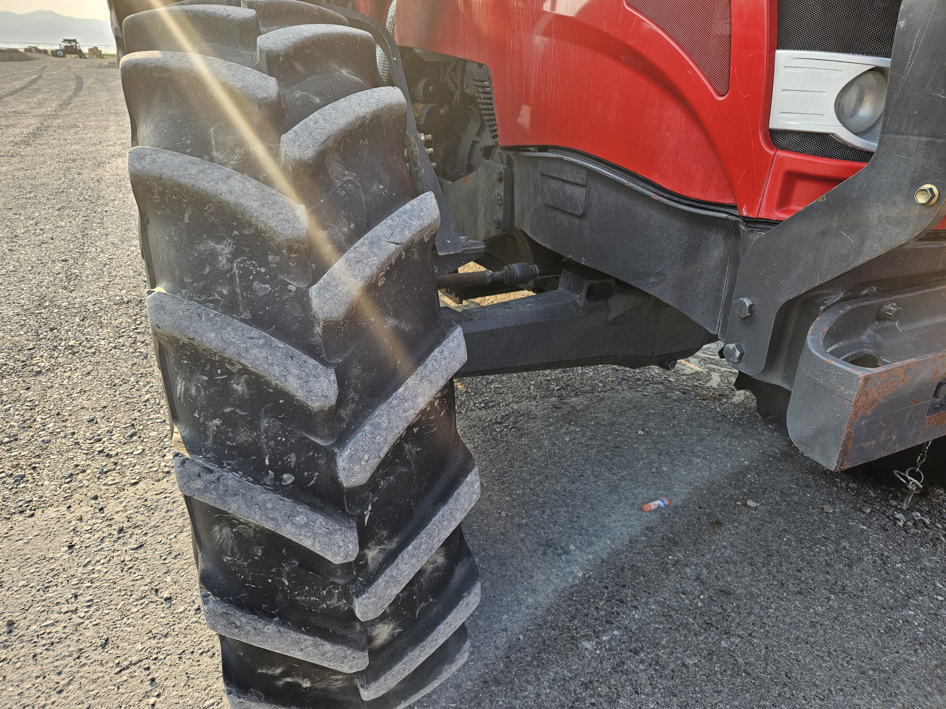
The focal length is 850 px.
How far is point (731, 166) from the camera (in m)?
1.765
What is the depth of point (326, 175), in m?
1.586
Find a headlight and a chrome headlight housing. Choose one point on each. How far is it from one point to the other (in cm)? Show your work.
Headlight: pixel (862, 101), depth ≈ 158.6 cm
Chrome headlight housing: pixel (830, 95), depth ≈ 158.4 cm
Gap in the image plane ≈ 6.2 cm
Depth gap = 158.6 − 158.4 = 0.2 cm
Total distance = √(gap in the image plane² + depth gap²) = √(6.2² + 0.2²) = 6.2 cm
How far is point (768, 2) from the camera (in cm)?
160.4
